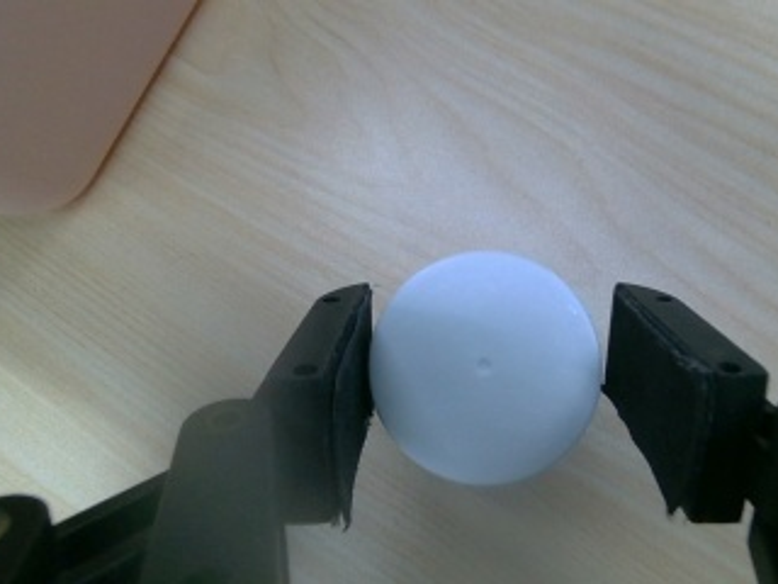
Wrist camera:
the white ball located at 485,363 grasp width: 3.8 cm
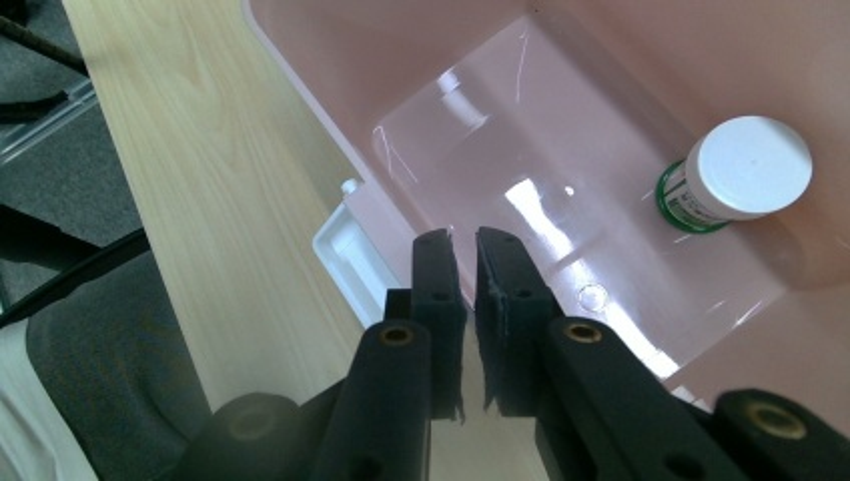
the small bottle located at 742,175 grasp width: 4.0 cm
